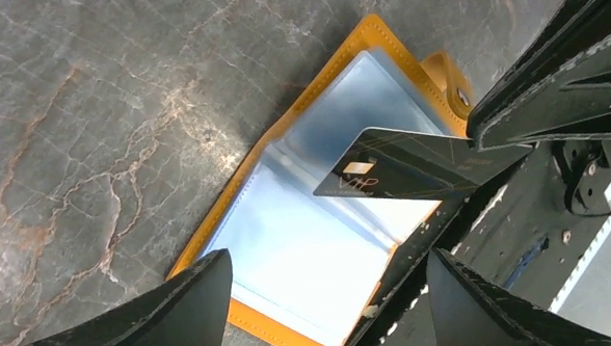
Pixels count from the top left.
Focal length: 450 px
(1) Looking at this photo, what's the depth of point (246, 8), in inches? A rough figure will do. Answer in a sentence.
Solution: The range from the camera to point (246, 8) is 8 inches.
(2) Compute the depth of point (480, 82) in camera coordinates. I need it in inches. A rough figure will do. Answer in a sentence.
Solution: The distance between the lens and point (480, 82) is 11 inches.
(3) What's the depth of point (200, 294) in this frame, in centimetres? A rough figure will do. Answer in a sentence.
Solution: The range from the camera to point (200, 294) is 11 centimetres.
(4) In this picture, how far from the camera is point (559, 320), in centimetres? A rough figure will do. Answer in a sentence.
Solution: Seen from the camera, point (559, 320) lies at a depth of 8 centimetres.
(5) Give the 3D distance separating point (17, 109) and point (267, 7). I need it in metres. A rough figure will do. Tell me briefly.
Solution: Straight-line distance, point (17, 109) to point (267, 7): 0.11 metres.
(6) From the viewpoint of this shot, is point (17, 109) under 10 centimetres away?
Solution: no
